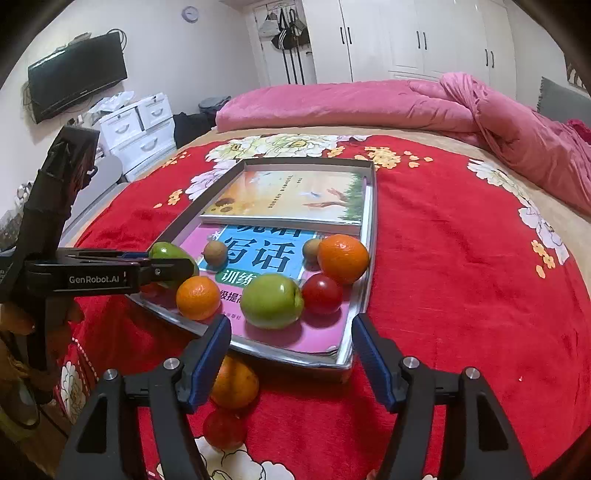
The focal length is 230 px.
The distance from the red tomato located at (x=320, y=292) to the red flowered bedspread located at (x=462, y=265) is 15.1 cm.
The estimated depth of the red flowered bedspread from the camera is 17.9 cm.
Given the grey tray and the lighter green apple, the farther one from the lens is the grey tray.
The scene depth at the red fruit is 11.1 cm.
A gripper closing on the red tomato needs an opening of about 3.2 cm.
Measured across, the lighter green apple comes to 4.4 cm.
The 3D distance between the lighter green apple located at (x=271, y=300) and the grey tray located at (x=371, y=236) comes to 11.2 cm.
